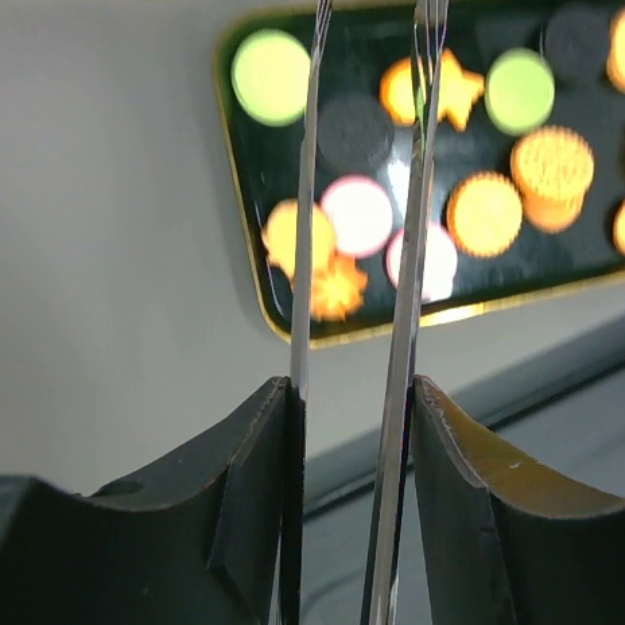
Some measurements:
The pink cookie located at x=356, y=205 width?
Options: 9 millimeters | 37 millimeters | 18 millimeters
37 millimeters
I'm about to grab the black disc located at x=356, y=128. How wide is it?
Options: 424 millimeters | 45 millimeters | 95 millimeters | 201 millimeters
45 millimeters
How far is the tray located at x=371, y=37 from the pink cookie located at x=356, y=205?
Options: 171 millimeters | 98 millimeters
98 millimeters
